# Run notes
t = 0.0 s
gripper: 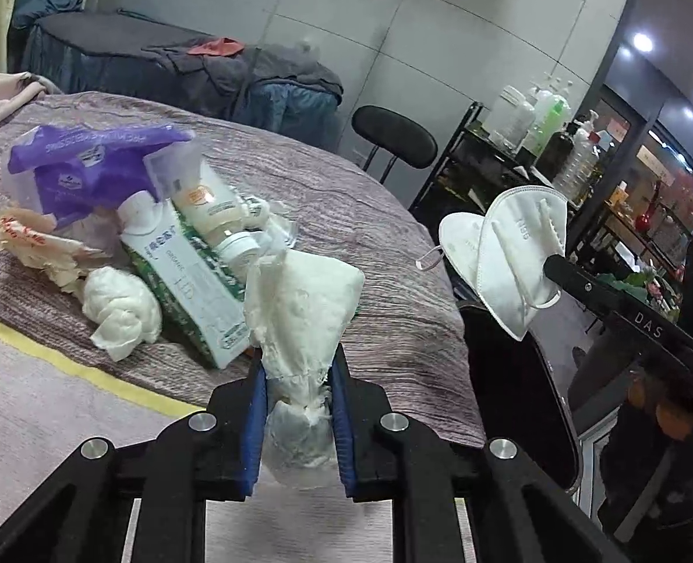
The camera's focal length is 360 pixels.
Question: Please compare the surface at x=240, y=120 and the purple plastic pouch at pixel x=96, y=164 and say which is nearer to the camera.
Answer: The closer one is the purple plastic pouch at pixel x=96, y=164.

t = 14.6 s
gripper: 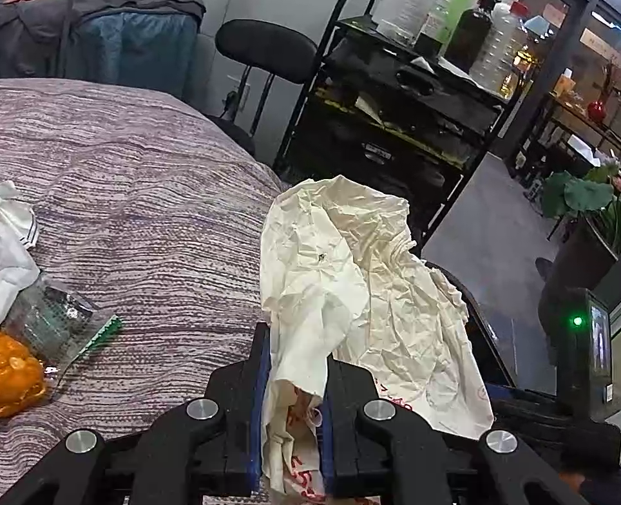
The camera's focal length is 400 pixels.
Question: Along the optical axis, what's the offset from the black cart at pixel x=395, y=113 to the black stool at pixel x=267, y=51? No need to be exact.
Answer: by 254 mm

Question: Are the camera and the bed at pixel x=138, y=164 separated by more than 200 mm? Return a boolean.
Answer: True

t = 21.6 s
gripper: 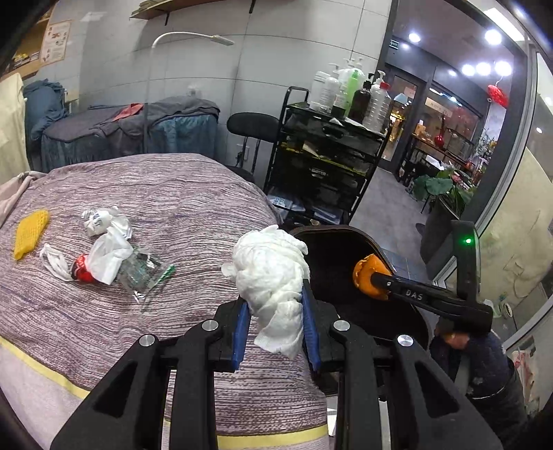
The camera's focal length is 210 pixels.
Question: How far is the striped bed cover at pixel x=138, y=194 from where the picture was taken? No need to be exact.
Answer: The striped bed cover at pixel x=138, y=194 sits about 278 mm away.

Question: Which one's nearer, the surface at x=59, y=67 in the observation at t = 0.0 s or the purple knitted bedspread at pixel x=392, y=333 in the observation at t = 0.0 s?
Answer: The purple knitted bedspread at pixel x=392, y=333 in the observation at t = 0.0 s is closer.

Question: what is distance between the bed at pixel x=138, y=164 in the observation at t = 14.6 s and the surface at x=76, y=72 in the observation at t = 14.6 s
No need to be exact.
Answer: It comes to 576 mm.

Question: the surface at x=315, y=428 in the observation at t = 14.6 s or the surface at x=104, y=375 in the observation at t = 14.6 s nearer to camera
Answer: The surface at x=315, y=428 in the observation at t = 14.6 s is the nearer one.

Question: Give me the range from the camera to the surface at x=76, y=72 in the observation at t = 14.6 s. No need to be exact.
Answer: 647 mm.

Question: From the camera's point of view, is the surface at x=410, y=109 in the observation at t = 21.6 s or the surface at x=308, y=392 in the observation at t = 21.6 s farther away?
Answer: That's the surface at x=410, y=109 in the observation at t = 21.6 s.

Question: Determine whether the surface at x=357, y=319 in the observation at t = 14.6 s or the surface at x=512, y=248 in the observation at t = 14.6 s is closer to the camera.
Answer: The surface at x=357, y=319 in the observation at t = 14.6 s is closer to the camera.

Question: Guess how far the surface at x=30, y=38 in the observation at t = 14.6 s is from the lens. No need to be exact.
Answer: It's about 536 mm away.

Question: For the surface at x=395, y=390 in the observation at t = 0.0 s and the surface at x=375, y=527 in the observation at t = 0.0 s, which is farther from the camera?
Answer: The surface at x=395, y=390 in the observation at t = 0.0 s is farther.

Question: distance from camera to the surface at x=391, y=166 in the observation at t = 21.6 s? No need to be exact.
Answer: The depth is 3656 mm.

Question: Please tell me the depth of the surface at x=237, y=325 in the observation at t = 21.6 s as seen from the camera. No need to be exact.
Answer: About 82 mm.

